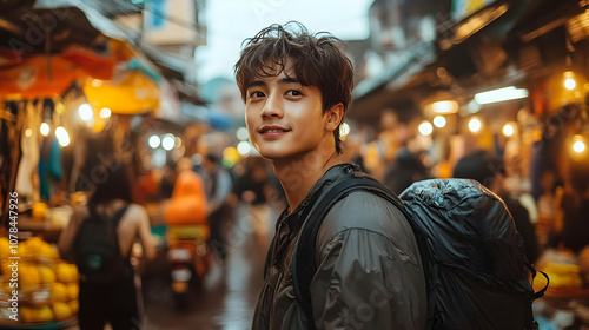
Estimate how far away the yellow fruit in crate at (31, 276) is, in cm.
335.2
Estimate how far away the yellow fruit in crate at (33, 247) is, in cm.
343.8
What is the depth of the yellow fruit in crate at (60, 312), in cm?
354.9
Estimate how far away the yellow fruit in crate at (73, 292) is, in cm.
372.0
